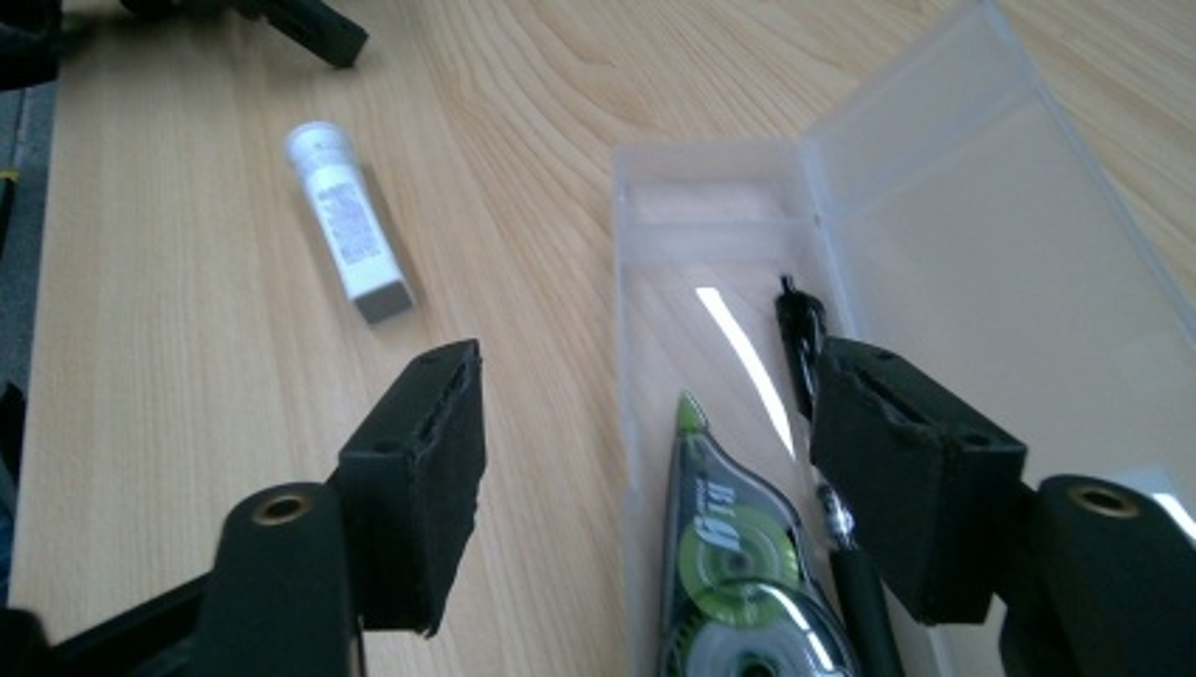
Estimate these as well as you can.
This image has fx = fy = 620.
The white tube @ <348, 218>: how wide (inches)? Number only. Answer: 0.8
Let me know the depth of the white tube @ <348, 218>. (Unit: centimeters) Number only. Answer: 22.0
